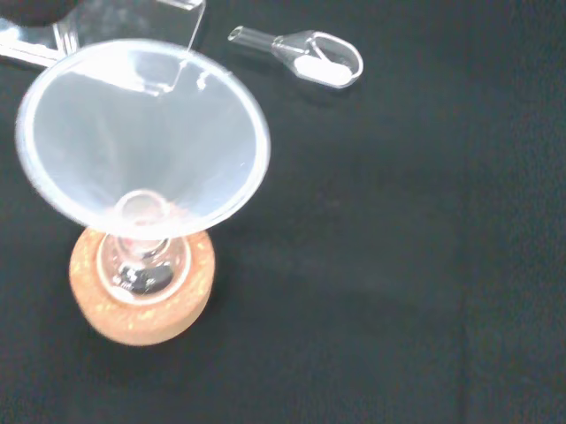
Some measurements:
does the weighing funnel at pixel (x=310, y=56) sit further than 39 inches away from the lens -> No
Estimate how far pixel (x=125, y=37) lies from the weighing funnel at pixel (x=310, y=56) in the physical scene. Report lengths in inches. A rough figure will do. Tell me briefly. -> Straight line: 6 inches.
Can you tell me whether pixel (x=373, y=253) or pixel (x=52, y=376) is closer to the camera? Tell me briefly. -> pixel (x=52, y=376)
Give me the depth of pixel (x=125, y=37). Report lengths in inches. A rough figure will do. Tell me briefly. -> The depth is 16 inches.
Under 30 inches from the camera, pixel (x=508, y=303)? -> Yes
Verify: pixel (x=263, y=203) has smaller depth from the camera than pixel (x=355, y=87). -> Yes
Tell me the distance between pixel (x=263, y=203) and pixel (x=549, y=197). Report lengths in inches. A rough figure will do. Tell me briefly. -> Close to 9 inches.
For this image, determine the depth of pixel (x=549, y=197). Report lengths in inches. A rough figure will do. Tell me briefly. -> Looks like 17 inches.
